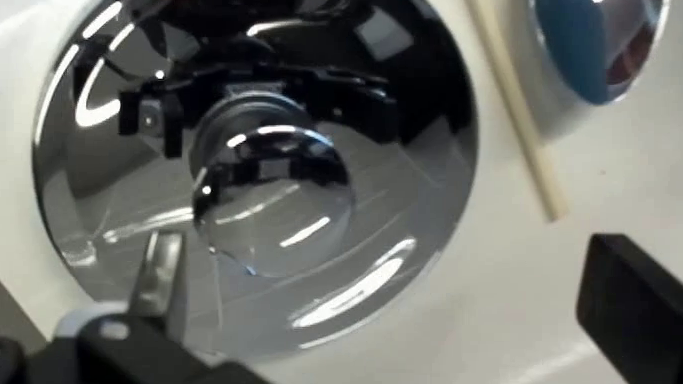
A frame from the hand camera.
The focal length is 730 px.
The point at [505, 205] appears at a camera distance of 248 millimeters.
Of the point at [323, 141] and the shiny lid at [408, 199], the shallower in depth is the point at [323, 141].
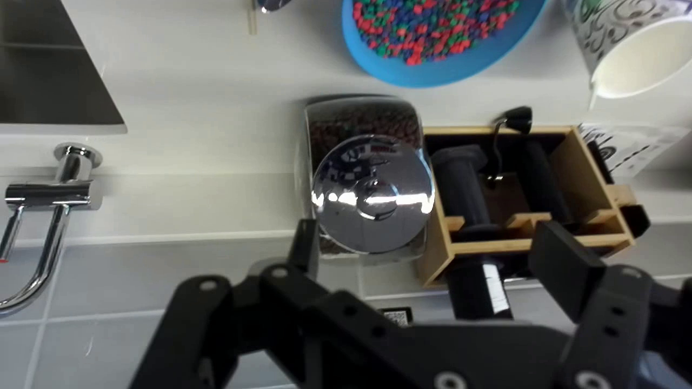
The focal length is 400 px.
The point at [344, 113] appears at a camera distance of 437 millimeters.
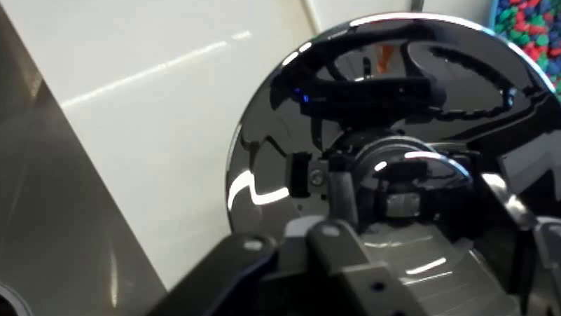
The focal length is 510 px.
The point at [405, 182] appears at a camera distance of 162 millimeters.
